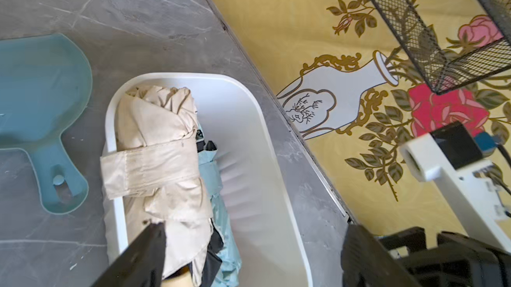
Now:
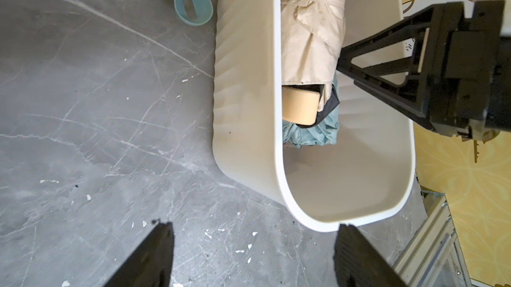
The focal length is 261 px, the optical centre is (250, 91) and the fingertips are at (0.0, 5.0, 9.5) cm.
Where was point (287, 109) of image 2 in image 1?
out of view
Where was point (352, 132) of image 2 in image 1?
[261, 250]
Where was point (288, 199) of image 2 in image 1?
out of view
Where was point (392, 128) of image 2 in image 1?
[287, 239]
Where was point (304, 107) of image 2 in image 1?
out of view
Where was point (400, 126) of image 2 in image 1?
[292, 237]
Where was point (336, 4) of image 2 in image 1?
[185, 178]
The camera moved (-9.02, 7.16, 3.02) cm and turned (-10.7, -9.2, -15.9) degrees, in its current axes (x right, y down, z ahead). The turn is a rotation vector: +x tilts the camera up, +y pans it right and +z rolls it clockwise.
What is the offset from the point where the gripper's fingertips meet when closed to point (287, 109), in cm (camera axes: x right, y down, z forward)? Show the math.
In image 1: out of view, so can't triangulate
Estimated depth: about 18.2 cm
Right of the camera = (x - centre x) * depth / focal length = (287 - 250) * 18.2 / 261 = 2.6 cm
Down from the camera = (y - centre y) * depth / focal length = (109 - 91) * 18.2 / 261 = 1.3 cm
Offset = (right, down, depth) - fingertips = (2.6, 1.3, 18.2) - (0.0, 5.0, 9.5) = (2.6, -3.7, 8.7) cm
If I closed now, would that point be between the fingertips? no
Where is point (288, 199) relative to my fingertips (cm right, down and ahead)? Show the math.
In image 1: out of view, so can't triangulate
Estimated depth: about 15.9 cm
Right of the camera: about 2.3 cm
Down from the camera: about 6.2 cm
Offset = (right, down, depth) - fingertips = (2.3, 6.2, 15.9) - (0.0, 5.0, 9.5) = (2.3, 1.2, 6.4) cm
If I closed now, would that point be between the fingertips? no
